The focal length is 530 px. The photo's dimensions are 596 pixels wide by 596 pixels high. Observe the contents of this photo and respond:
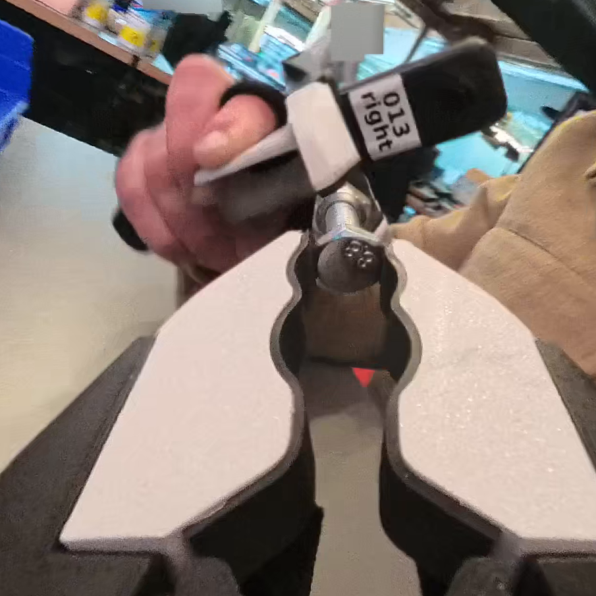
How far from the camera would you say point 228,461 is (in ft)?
0.240

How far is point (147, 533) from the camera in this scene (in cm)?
6.6

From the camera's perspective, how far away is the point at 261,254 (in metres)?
0.118

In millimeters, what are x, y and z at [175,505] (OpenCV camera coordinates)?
(-15, 26, 69)

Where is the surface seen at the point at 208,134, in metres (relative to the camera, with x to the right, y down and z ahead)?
(-0.030, -0.057, 0.189)

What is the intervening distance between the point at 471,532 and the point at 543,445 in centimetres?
1.7

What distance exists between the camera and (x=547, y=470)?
68 mm

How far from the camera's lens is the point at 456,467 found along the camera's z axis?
0.070 metres

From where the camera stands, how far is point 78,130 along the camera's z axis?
2.121 m

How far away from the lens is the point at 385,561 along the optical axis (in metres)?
0.284

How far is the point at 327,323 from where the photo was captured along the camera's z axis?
0.415 m

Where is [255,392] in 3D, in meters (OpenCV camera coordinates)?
(-0.006, 0.015, 0.084)

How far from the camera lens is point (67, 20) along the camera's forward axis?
1478 millimetres
